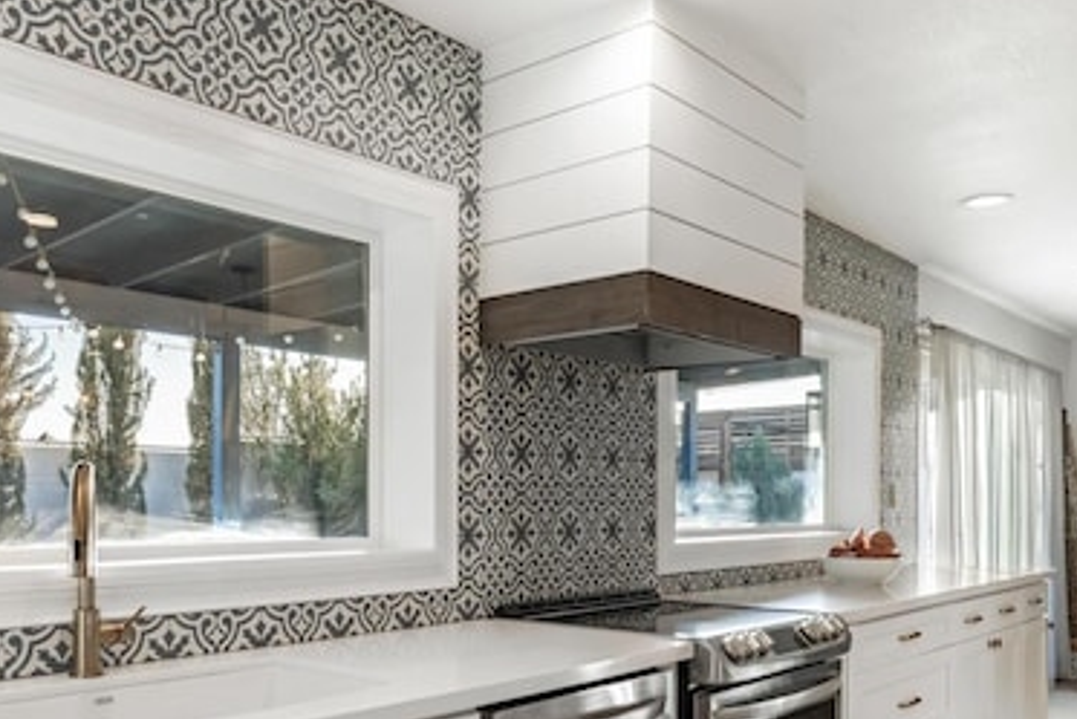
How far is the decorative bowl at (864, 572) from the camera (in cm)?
391.2
